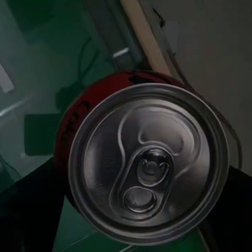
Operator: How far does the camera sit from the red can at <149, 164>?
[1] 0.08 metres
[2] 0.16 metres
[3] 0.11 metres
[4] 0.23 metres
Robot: [1]
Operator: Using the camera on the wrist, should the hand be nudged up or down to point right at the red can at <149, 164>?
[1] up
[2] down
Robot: [1]
